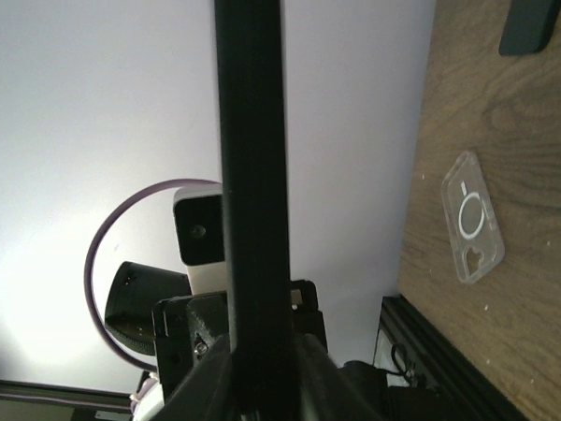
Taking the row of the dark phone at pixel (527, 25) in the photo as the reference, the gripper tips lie below it.
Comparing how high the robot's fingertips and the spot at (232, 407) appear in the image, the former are higher.
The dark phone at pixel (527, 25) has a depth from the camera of 34.9cm.
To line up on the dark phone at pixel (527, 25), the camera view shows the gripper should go up.
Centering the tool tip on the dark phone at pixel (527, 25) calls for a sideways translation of 25.2cm to the right.
